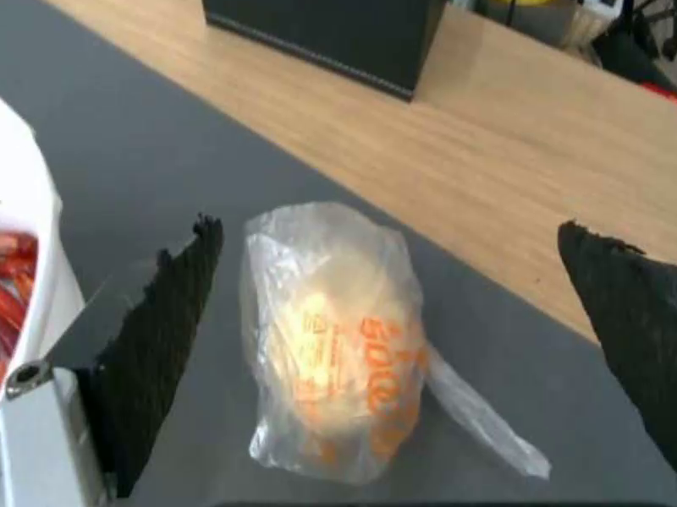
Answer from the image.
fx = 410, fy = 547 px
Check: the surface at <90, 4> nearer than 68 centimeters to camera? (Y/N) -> Y.
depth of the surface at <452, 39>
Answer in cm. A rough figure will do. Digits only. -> 37
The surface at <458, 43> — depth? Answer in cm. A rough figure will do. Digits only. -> 37
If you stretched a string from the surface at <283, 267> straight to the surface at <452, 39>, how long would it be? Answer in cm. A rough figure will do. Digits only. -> 27
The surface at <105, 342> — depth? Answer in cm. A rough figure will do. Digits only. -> 8
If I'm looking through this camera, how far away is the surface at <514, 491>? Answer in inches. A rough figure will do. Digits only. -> 9
